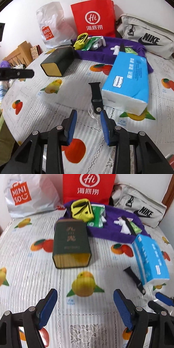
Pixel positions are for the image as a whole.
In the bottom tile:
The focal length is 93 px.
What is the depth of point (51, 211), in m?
0.351
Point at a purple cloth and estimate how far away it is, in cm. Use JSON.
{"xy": [111, 231], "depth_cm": 26.7}
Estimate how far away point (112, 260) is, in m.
0.258
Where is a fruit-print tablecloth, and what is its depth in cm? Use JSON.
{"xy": [26, 274], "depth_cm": 20.4}
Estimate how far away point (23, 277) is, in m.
0.198
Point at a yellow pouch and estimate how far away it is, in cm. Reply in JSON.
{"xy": [81, 208], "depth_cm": 28.1}
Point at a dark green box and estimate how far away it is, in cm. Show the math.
Pixel: (70, 242)
Endpoints: (53, 244), (89, 242)
Span in the image = sqrt((89 - 53)^2 + (244 - 242)^2) = 36 px
Physical span ≈ 7.6 cm
Depth = focal length * physical span / span in the image = 93 * 7.6 / 36 = 19.6 cm
